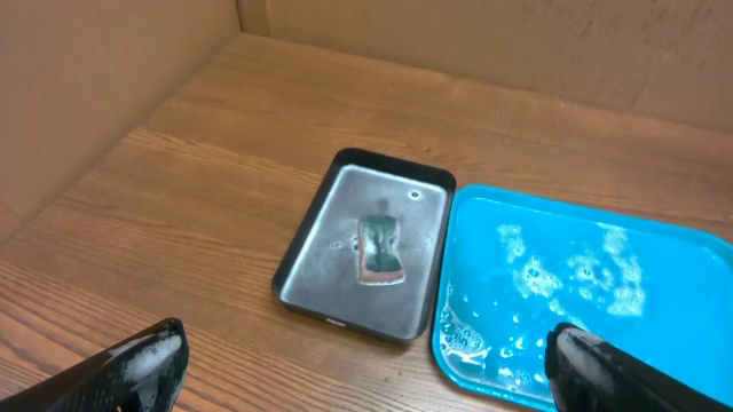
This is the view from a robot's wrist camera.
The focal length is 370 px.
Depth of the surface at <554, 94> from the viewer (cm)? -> 76.1
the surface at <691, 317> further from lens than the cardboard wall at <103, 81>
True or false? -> false
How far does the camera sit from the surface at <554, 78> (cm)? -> 73.8
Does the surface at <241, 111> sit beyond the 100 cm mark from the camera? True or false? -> false
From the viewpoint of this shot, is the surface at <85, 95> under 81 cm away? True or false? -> true
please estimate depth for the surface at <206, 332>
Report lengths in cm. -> 43.3
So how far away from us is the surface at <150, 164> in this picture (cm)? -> 59.5
